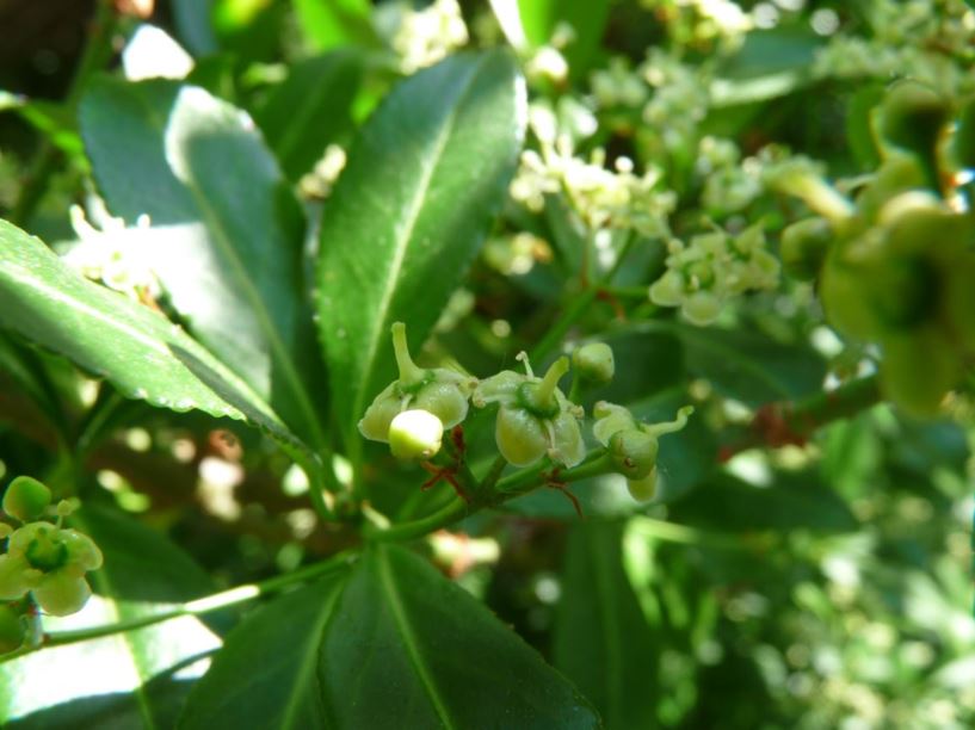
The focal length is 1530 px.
Input: The flower cluster seen at x=519, y=418 and the white flower bud cluster seen at x=592, y=186: which one is nearer to the camera?
Output: The flower cluster
